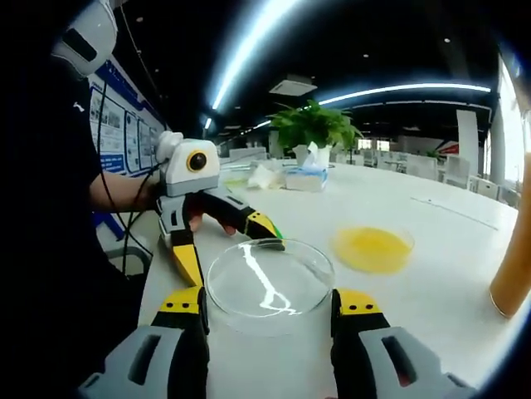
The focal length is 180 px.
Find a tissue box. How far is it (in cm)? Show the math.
Pixel: (301, 179)
Edge pixels: (285, 179), (326, 180)
Span in pixels = sqrt((326 - 285)^2 + (180 - 179)^2) = 41 px
Physical span: about 10.8 cm
Distance = focal length * physical span / span in pixels = 180 * 10.8 / 41 = 47.4 cm
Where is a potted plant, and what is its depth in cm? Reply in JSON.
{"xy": [325, 126], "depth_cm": 57.1}
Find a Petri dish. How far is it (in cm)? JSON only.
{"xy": [266, 283], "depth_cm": 13.5}
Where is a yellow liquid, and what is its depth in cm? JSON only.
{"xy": [371, 249], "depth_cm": 17.7}
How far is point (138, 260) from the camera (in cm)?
32.8
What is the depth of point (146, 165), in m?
3.130
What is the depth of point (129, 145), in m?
2.176
